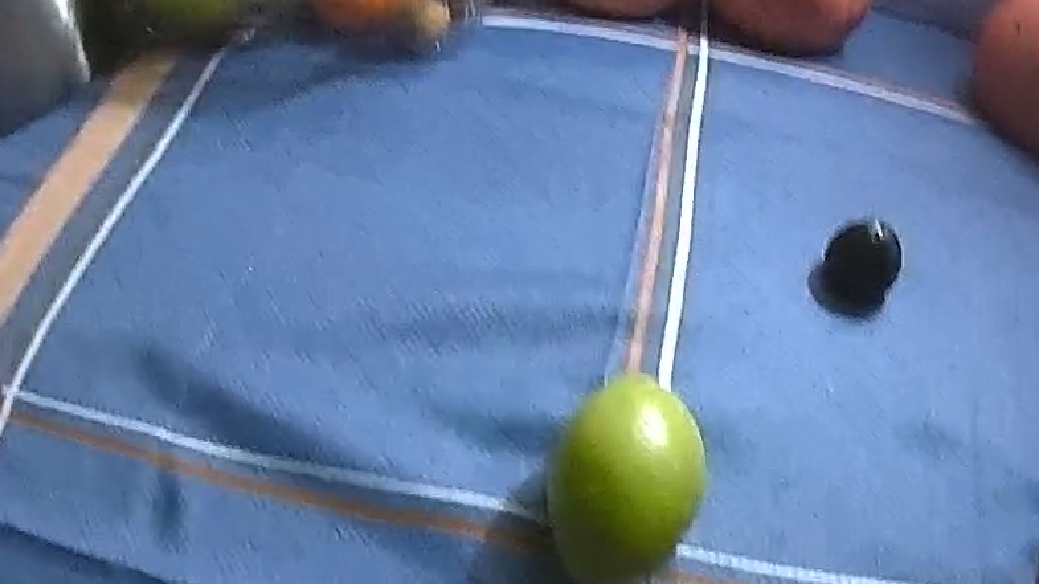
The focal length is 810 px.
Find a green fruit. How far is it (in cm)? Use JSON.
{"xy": [625, 466], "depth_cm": 18.4}
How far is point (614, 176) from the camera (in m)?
0.277
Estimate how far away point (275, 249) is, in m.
0.255
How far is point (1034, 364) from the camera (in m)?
0.242
